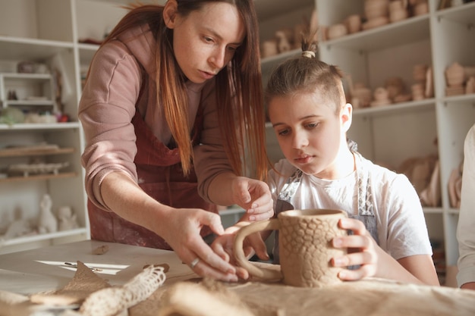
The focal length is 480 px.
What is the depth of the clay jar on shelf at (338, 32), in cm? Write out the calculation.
Edges: (327, 33), (347, 28)
Actual size ~ 12.4 cm
Size in the image = sqrt((347 - 327)**2 + (33 - 28)**2) = 21 px
Depth = focal length * actual size / size in the image = 480 * 12.4 / 21 = 283.4 cm
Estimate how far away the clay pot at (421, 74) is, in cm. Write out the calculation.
Edges: (420, 64), (420, 81)
Actual size ~ 9.7 cm
Size in the image = 81 - 64 = 17 px
Depth = focal length * actual size / size in the image = 480 * 9.7 / 17 = 273.9 cm
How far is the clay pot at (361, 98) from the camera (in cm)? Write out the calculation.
Edges: (362, 86), (362, 107)
Actual size ~ 12.7 cm
Size in the image = 107 - 86 = 21 px
Depth = focal length * actual size / size in the image = 480 * 12.7 / 21 = 290.3 cm
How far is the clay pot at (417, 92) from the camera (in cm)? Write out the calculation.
Edges: (417, 83), (417, 100)
Actual size ~ 9.4 cm
Size in the image = 100 - 83 = 17 px
Depth = focal length * actual size / size in the image = 480 * 9.4 / 17 = 265.4 cm
